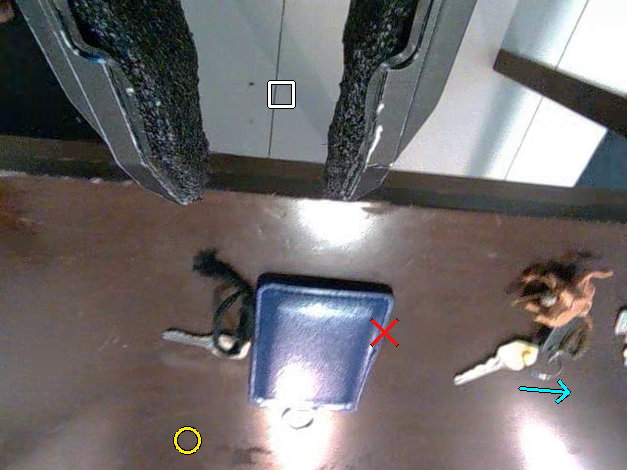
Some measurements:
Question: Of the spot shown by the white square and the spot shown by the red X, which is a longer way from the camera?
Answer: spot shown by the white square

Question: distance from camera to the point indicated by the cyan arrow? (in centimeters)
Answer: 25.5

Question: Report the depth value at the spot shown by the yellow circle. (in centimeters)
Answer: 29.2

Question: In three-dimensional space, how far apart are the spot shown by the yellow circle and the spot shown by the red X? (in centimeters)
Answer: 17.7

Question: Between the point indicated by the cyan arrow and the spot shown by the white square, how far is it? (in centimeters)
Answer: 73.2

